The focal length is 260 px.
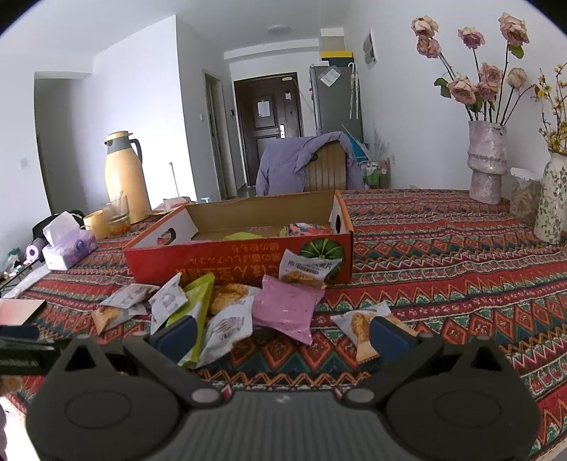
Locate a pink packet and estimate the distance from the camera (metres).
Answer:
(287,305), 0.266 metres

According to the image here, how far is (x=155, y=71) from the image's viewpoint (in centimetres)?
218.2

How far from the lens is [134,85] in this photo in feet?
7.370

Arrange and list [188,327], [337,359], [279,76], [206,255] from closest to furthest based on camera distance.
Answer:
[188,327]
[337,359]
[206,255]
[279,76]

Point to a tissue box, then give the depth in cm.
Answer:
[69, 248], 47.5 cm

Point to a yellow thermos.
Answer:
(124, 177)

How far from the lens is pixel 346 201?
66.3 cm

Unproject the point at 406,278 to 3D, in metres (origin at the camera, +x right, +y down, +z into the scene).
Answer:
(0.161, 0.029, 0.319)

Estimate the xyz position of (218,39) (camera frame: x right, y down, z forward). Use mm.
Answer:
(-1006, -3273, 2891)

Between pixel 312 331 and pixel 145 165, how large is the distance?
3179 mm

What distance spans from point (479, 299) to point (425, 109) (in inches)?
51.21

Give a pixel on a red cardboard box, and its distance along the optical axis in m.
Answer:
(241,259), 0.323 m

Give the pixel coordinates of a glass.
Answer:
(117, 215)

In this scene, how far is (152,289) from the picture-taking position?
13.57 inches

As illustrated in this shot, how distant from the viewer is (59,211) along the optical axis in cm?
298.1

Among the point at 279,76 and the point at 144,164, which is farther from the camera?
the point at 279,76

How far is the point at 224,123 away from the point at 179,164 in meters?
1.563

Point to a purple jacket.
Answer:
(305, 163)

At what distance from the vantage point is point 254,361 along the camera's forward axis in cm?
22.8

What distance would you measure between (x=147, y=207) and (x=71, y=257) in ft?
1.131

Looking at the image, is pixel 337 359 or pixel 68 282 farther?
pixel 68 282

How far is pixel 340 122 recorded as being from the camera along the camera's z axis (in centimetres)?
281.3

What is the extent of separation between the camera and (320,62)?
2.474 meters
